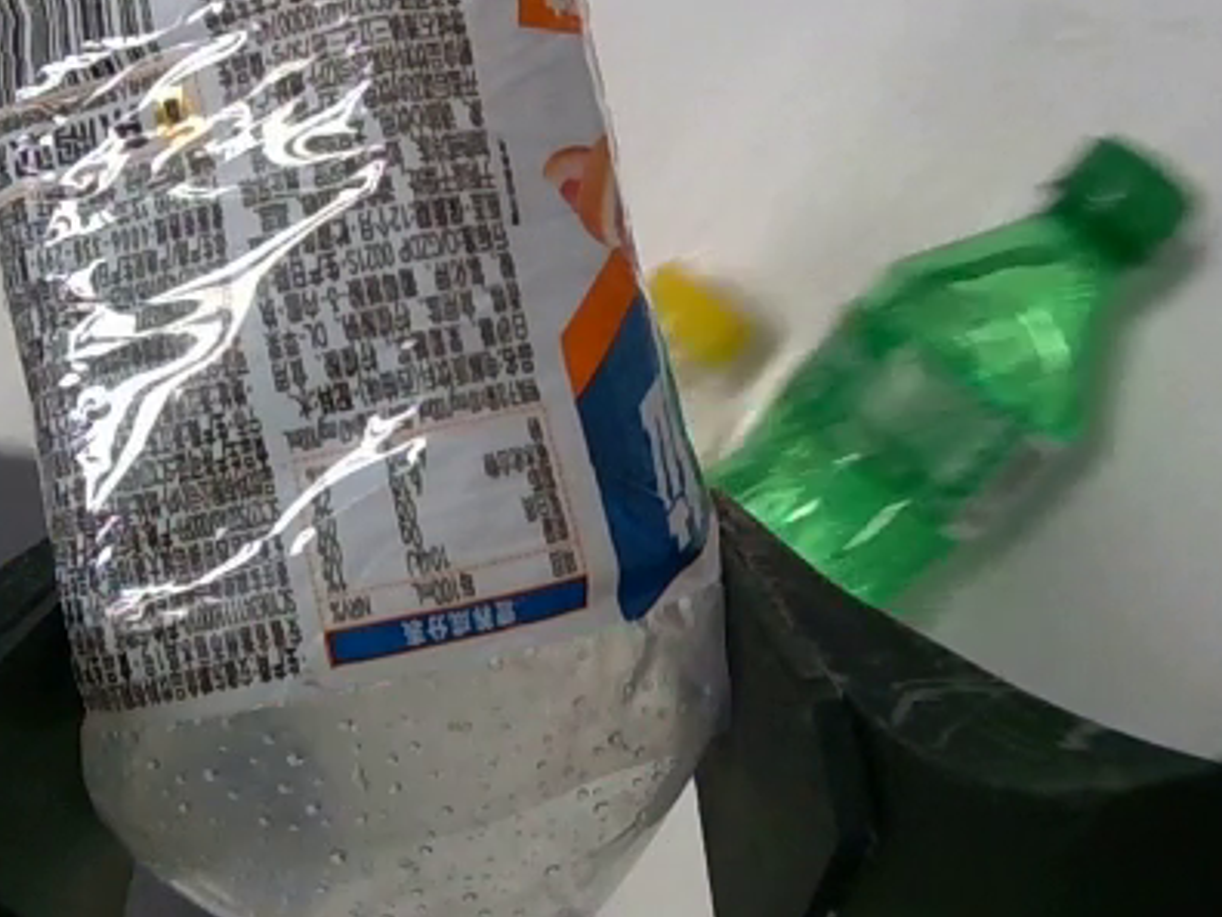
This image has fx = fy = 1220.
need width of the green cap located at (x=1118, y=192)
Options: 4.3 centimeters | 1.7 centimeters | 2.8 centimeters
2.8 centimeters

